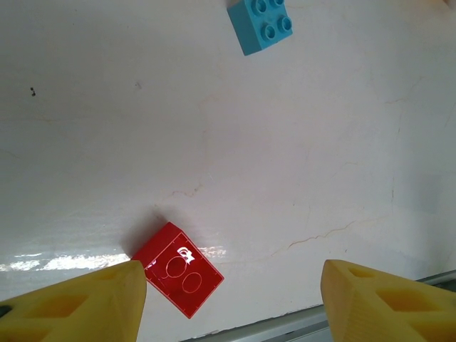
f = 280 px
fingertip plane to the loose red brick:
5.0 cm.
the loose red brick left or right of hand:
Left.
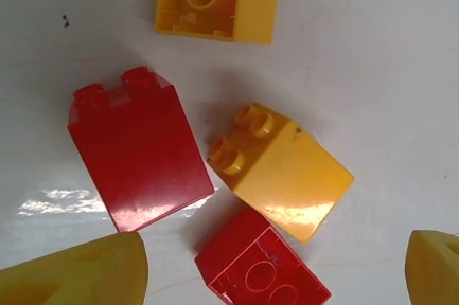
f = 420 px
fingertip plane to the taller red brick at pixel (138, 148):
3.4 cm.
the taller red brick at pixel (138, 148) left or right of hand:
Left.
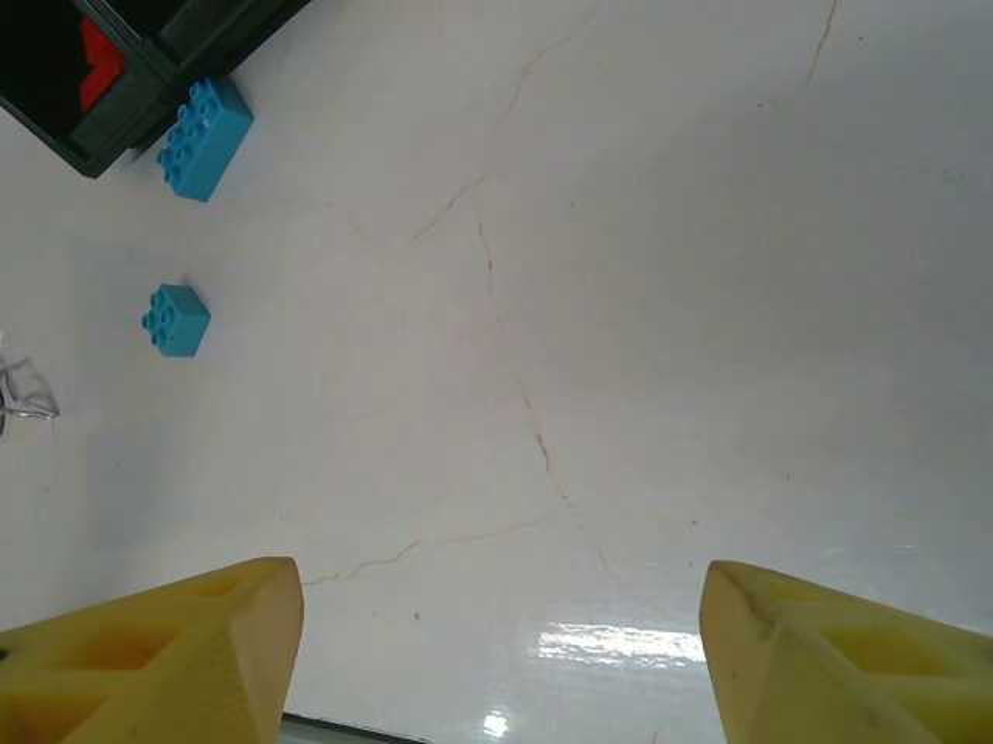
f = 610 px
fingertip plane to the black bin at pixel (171, 47):
28.8 cm.
the black bin at pixel (171, 47) left or right of hand:
Left.
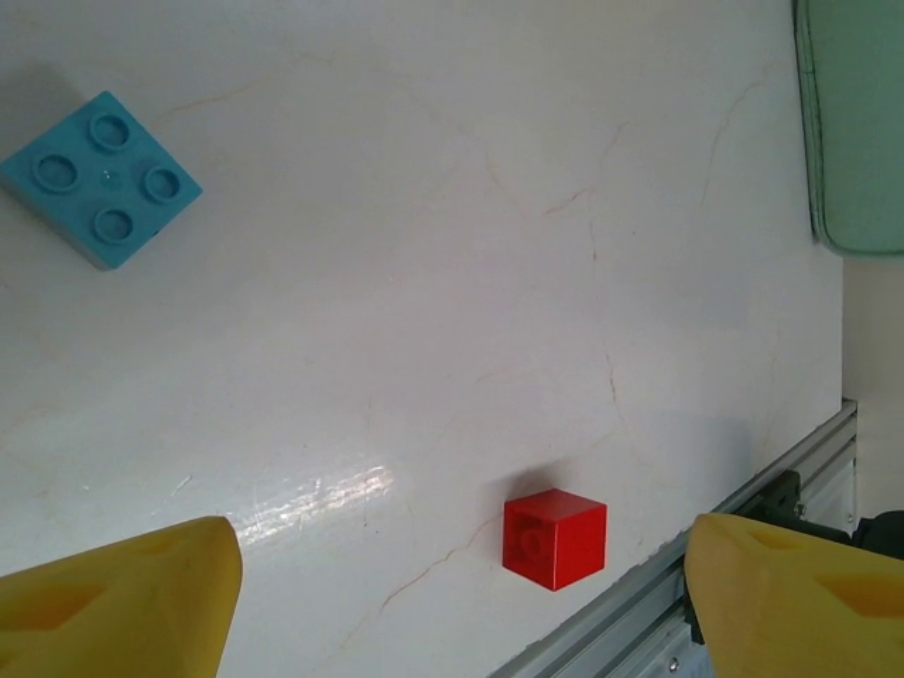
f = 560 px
fingertip plane to the red brick:
11.1 cm.
the red brick left or right of hand:
Right.
